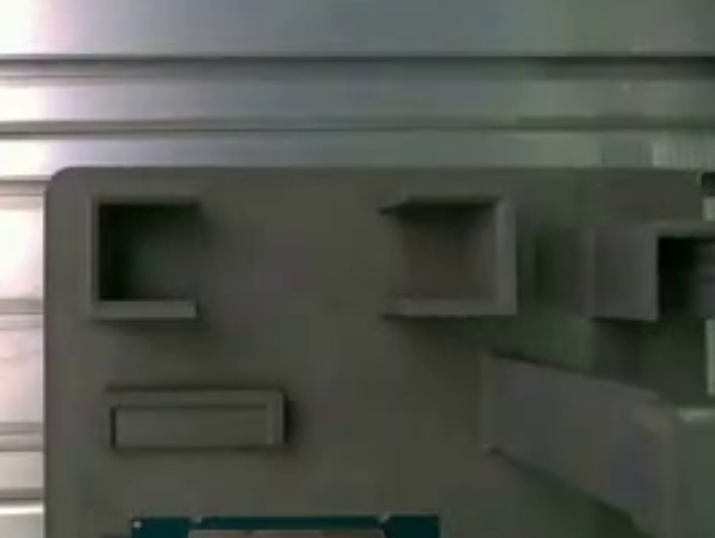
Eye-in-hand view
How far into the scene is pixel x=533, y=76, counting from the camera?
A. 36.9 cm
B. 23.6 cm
A
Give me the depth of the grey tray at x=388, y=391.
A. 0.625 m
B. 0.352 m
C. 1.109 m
B
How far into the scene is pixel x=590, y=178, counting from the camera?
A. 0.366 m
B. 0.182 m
A
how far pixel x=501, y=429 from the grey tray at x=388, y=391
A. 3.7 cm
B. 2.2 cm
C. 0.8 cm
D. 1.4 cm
A
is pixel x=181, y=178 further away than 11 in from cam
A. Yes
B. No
A
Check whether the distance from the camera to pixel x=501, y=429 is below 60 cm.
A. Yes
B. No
A
